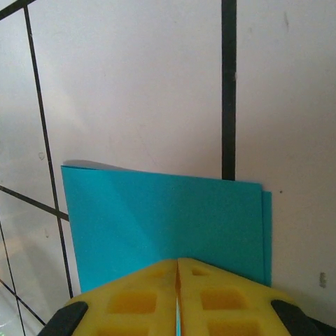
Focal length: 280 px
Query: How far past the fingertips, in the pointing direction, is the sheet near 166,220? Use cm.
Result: 0.8
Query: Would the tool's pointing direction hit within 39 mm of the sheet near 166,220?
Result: Yes
